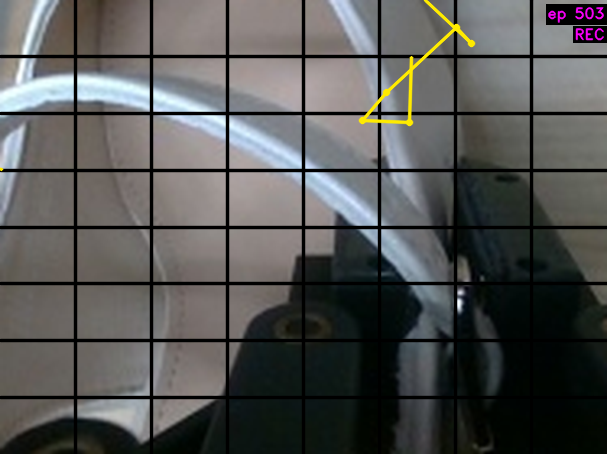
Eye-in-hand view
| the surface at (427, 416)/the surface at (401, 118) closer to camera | The surface at (427, 416) |
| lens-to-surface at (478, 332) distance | 8.0 cm |
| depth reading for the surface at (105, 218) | 16.6 cm |
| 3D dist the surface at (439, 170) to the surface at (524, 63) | 4.2 cm |
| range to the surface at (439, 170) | 11.7 cm |
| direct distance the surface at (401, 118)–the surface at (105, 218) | 8.3 cm |
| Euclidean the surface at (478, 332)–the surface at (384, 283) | 1.2 cm |
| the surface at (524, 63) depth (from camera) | 14.2 cm |
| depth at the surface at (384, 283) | 8.4 cm |
